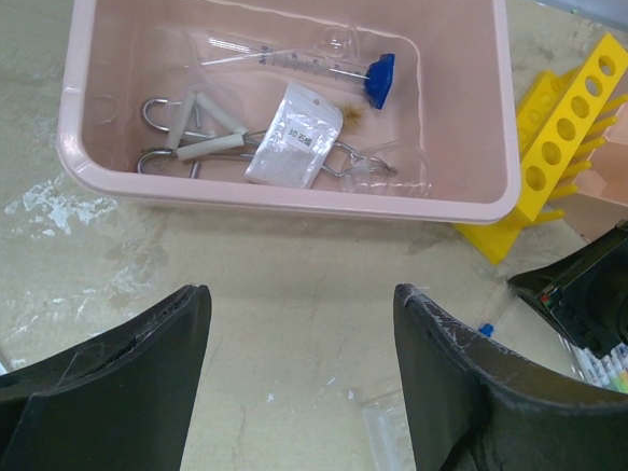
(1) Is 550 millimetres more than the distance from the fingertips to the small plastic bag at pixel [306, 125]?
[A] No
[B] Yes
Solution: [B]
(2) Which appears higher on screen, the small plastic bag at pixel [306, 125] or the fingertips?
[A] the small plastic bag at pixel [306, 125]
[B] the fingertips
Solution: [A]
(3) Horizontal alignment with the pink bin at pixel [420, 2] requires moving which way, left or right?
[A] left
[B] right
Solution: [B]
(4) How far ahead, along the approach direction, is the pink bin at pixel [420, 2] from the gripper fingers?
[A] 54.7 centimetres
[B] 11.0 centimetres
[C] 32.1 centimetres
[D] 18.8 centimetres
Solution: [C]
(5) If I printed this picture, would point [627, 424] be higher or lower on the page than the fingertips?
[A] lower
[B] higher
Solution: [A]
